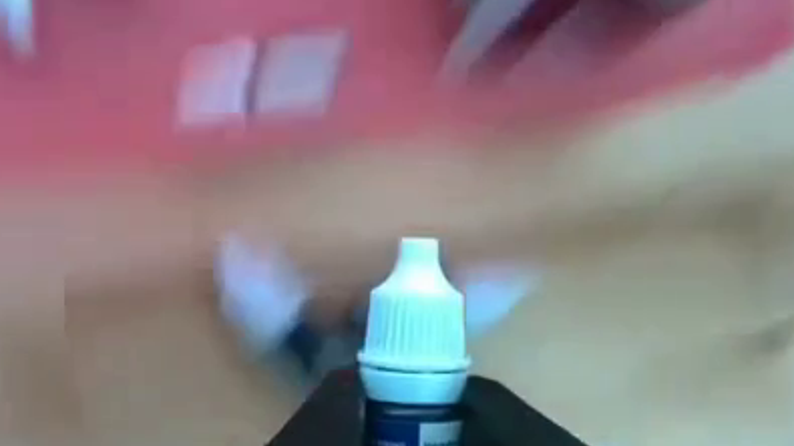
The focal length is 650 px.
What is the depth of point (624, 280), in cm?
19.2
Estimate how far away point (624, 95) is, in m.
0.195
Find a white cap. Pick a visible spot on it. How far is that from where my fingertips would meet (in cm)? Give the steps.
Where the fingertips would meet: pixel (419, 401), depth ≈ 11.0 cm
White cap: pixel (415, 360), depth ≈ 9.0 cm
Forward = object depth - fingertip depth = 9.0 - 11.0 = -2.0 cm
Right of the fingertips ≈ -0.2 cm
Down from the fingertips ≈ -0.9 cm
Straight-line distance = sqrt(forward^2 + right^2 + down^2) = sqrt((-2.0)^2 + (-0.2)^2 + (-0.9)^2) = 2.2 cm
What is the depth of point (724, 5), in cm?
20.6
